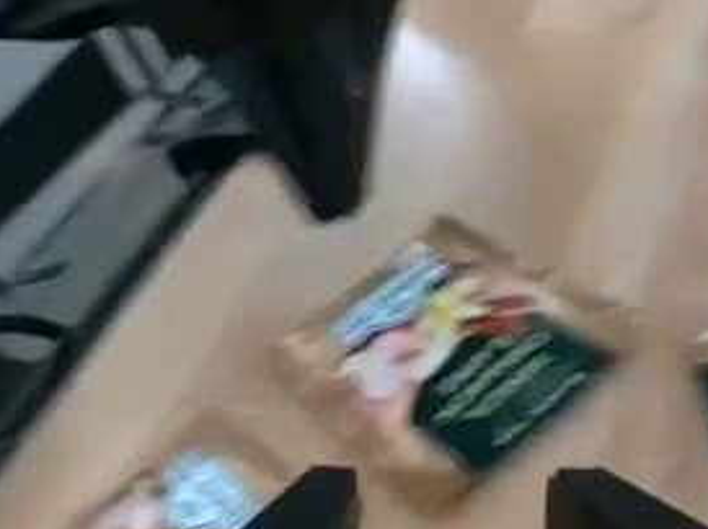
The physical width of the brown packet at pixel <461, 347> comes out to 6.7 cm.
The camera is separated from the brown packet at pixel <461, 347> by 20.7 cm.
